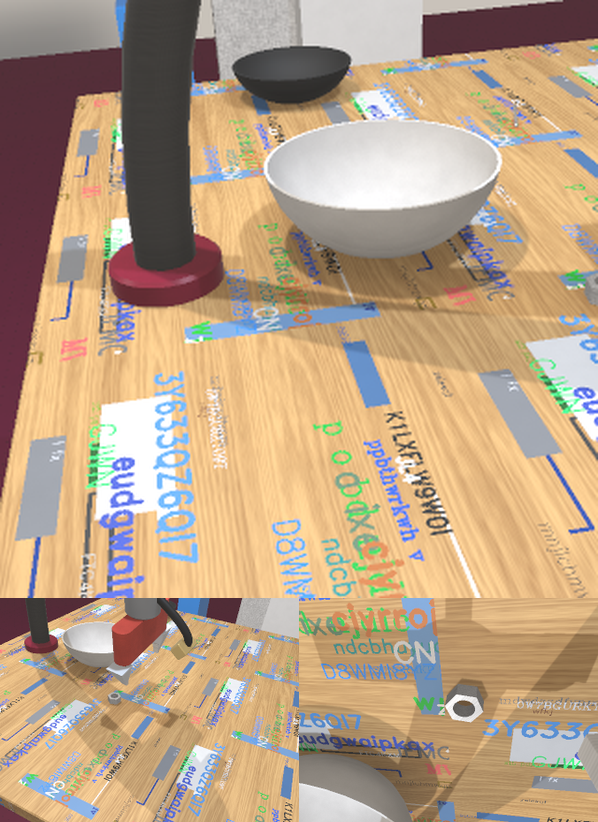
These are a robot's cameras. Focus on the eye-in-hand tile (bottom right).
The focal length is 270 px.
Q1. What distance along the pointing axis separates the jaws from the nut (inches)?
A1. 4.0 inches

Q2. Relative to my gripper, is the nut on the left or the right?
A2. right

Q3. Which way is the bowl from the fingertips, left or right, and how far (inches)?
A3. left 4.8 inches

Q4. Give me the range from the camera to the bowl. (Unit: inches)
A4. 14.3 inches

